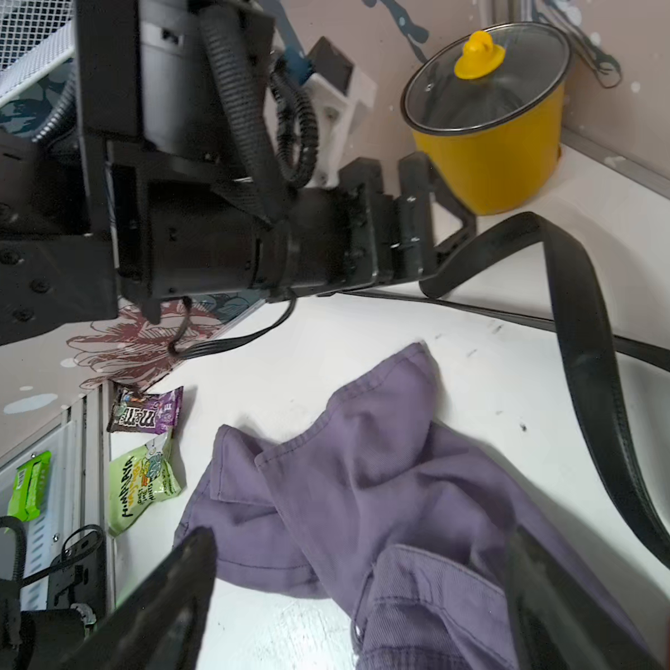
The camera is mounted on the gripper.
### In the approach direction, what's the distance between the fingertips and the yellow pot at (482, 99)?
About 0.373 m.

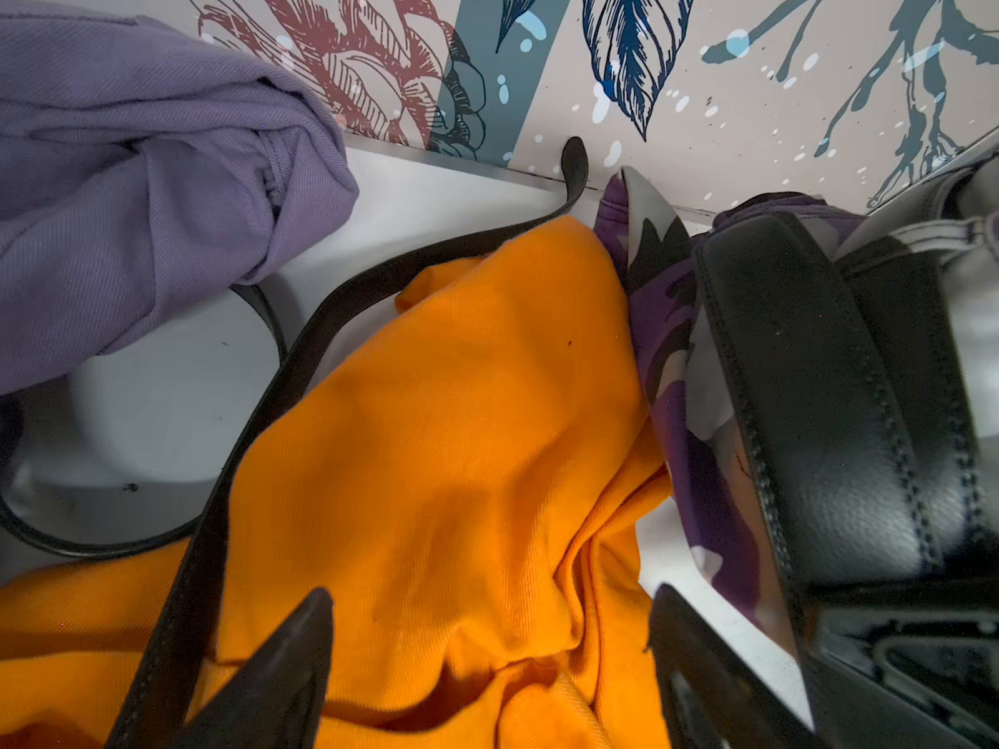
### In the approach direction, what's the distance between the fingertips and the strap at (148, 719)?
About 0.012 m.

